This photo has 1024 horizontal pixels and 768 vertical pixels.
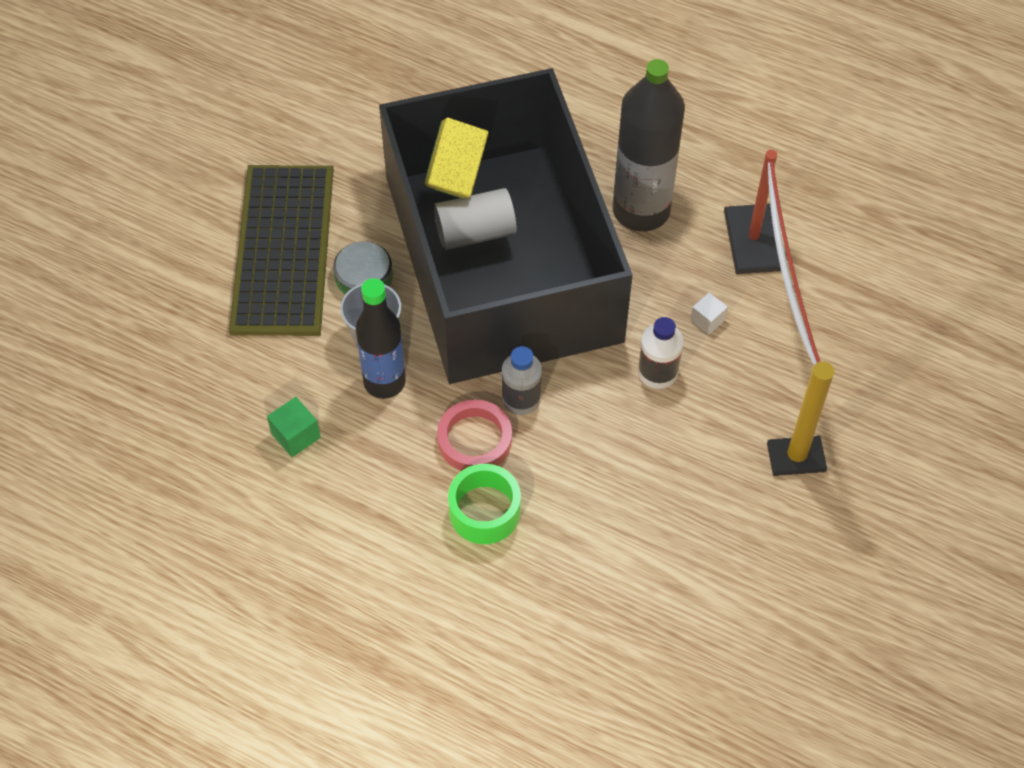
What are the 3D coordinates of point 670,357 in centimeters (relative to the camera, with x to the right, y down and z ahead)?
(21.6, -3.6, 224.8)

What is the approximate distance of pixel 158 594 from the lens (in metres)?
2.153

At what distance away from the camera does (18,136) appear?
254.7 centimetres

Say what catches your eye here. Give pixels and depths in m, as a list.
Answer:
- sponge (455,158): 2.328 m

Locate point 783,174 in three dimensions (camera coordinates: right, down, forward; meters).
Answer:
(0.414, -0.319, 2.513)

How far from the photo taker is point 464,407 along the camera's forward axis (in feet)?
7.454

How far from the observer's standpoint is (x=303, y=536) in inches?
86.48

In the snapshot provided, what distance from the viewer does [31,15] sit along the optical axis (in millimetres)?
2677

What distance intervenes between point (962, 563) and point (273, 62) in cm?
130.9

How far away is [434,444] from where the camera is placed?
2.269 metres

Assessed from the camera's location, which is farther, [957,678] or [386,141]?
[386,141]

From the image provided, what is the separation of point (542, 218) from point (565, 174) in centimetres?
7.4

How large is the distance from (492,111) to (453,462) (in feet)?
1.792

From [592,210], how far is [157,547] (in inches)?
29.79

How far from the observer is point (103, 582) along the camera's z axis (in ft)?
7.092

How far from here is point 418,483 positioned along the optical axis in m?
2.238

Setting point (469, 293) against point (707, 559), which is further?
point (469, 293)

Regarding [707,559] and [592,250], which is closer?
[707,559]
